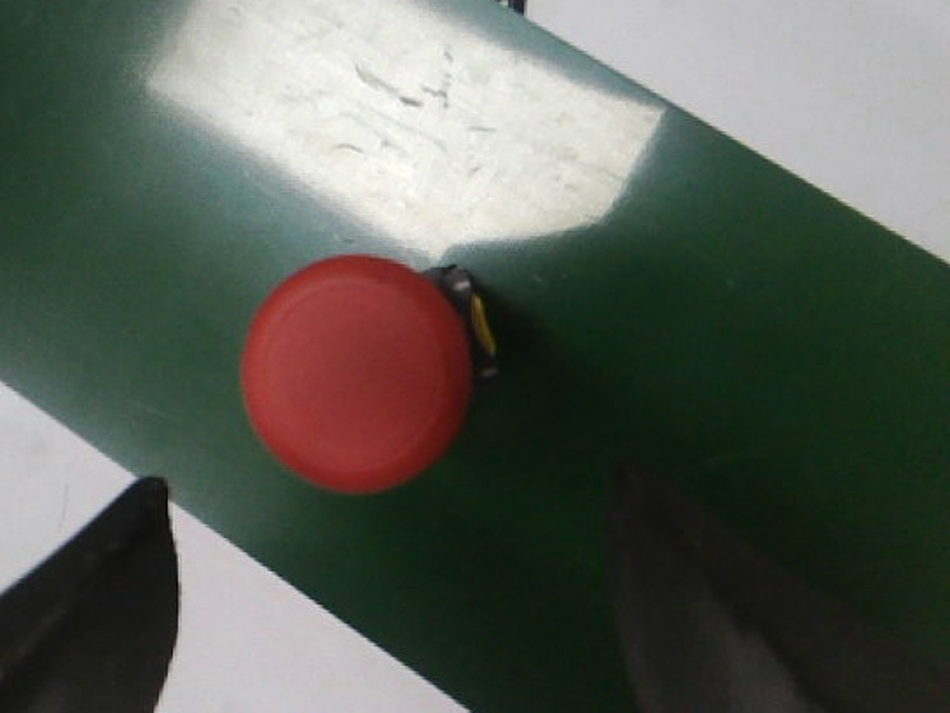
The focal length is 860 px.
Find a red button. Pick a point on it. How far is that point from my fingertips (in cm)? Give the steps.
Where the fingertips would meet: at (408, 538), depth ≈ 11.7 cm
Red button: at (358, 367), depth ≈ 13.3 cm
Forward = object depth − fingertip depth = 13.3 − 11.7 = 1.6 cm
Right of the fingertips ≈ -0.7 cm
Down from the fingertips ≈ -2.2 cm
Distance = √(forward² + right² + down²) = √(1.6² + (-0.7)² + (-2.2)²) = 2.8 cm
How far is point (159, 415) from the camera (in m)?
0.22
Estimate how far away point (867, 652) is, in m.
0.07
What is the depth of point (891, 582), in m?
0.20
